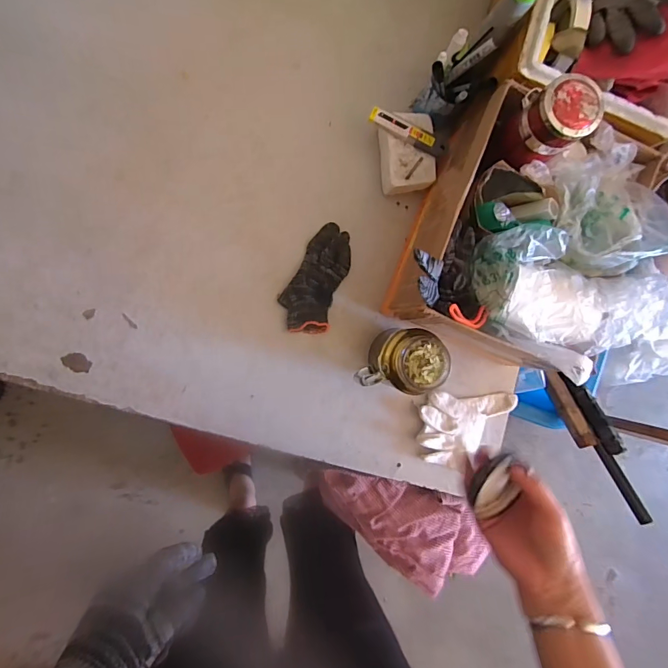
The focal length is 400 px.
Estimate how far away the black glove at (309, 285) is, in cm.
60.4
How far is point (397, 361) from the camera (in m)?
0.518
